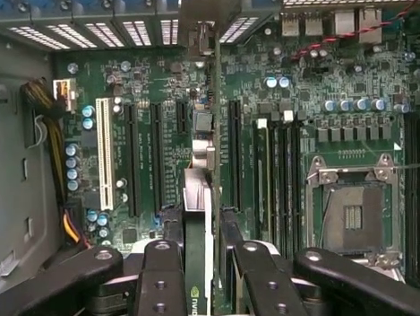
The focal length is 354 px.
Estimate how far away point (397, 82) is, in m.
0.283
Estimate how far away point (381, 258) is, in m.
0.283
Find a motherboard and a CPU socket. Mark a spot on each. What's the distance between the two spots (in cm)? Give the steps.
Motherboard: pixel (313, 86), depth ≈ 28.2 cm
CPU socket: pixel (357, 207), depth ≈ 28.5 cm
Gap across the image ≈ 10.5 cm
Depth gap = 28.5 - 28.2 = 0.3 cm
Straight-line distance = √(gap across the image² + depth gap²) = √(10.5² + 0.3²) = 10.5 cm
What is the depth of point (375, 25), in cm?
25.2
